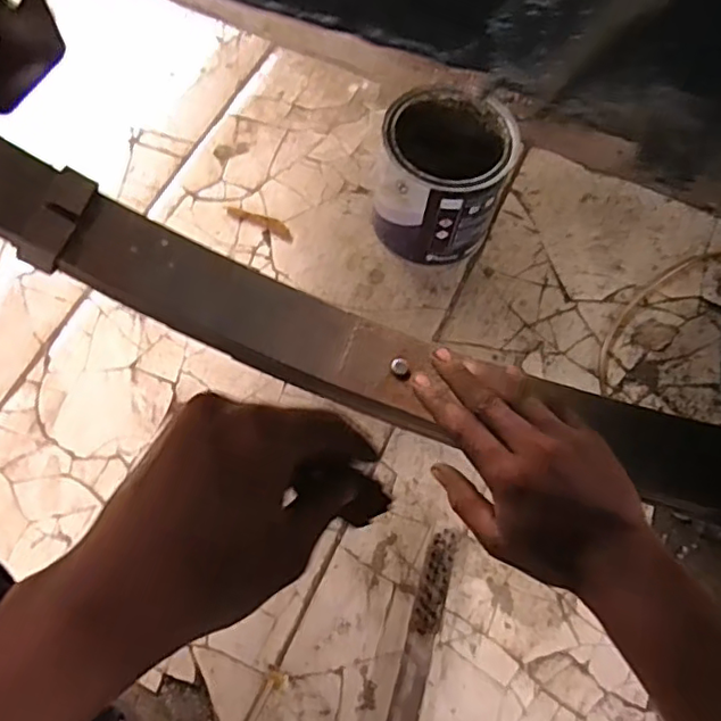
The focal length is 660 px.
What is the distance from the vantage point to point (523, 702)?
62.6 cm

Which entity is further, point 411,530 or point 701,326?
point 701,326

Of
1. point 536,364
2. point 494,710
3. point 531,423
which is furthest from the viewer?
point 536,364

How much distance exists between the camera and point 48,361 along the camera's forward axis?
29.09 inches

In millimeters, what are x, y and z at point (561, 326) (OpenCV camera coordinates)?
(238, -40, 780)

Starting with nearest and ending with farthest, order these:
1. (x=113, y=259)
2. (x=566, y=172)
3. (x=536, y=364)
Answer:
1. (x=113, y=259)
2. (x=536, y=364)
3. (x=566, y=172)

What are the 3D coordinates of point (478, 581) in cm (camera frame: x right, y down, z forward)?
(12.1, 22.7, 67.4)

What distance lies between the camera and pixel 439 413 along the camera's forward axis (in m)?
0.416

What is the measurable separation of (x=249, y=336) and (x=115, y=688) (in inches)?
11.23

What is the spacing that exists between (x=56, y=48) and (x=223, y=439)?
0.239m

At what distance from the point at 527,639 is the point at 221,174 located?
2.132ft

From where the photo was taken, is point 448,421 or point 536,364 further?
point 536,364

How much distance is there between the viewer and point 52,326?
2.473ft

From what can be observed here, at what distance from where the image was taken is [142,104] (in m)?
0.858

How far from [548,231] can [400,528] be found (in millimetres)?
413

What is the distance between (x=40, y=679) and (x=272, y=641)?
0.451 m

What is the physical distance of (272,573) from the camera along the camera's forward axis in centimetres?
27.4

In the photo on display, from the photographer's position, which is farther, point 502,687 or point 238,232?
point 238,232

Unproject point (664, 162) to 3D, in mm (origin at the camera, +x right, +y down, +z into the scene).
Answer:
(90, -59, 194)

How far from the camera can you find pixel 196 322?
18.68 inches

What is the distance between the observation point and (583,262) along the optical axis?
2.647 ft

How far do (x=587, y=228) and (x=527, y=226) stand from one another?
7.5cm

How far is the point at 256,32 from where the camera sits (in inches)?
36.14
